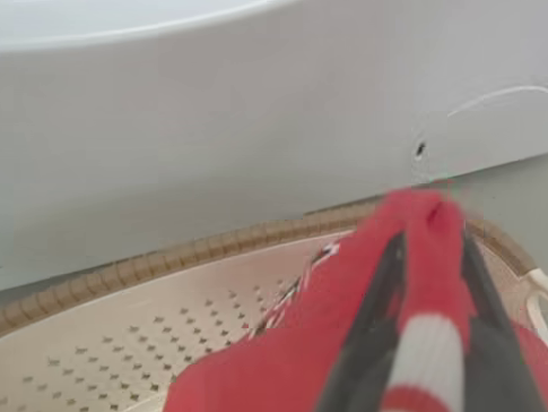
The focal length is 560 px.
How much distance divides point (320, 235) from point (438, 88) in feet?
0.360

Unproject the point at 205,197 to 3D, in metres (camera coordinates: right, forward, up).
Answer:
(-0.039, 0.365, 0.005)

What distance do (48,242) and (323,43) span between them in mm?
210

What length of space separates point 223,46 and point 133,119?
5.9 cm

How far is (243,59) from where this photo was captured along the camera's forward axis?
259 millimetres

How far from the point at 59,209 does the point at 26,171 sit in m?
0.043

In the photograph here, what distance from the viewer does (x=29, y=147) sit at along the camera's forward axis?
0.941ft

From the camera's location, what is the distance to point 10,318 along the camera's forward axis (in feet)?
0.897

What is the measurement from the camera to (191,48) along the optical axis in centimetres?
24.8

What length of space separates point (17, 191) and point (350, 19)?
184 mm

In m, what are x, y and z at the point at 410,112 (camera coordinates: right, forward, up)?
(0.079, 0.327, 0.056)

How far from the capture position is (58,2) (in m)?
0.234

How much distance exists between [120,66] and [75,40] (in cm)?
1.9

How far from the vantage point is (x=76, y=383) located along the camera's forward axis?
341 millimetres

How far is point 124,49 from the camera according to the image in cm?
24.2

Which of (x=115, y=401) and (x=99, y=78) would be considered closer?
(x=99, y=78)

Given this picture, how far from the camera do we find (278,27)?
24.4 centimetres

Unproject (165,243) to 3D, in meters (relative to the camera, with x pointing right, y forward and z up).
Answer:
(-0.068, 0.409, -0.026)

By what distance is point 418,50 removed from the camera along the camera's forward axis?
27.5cm
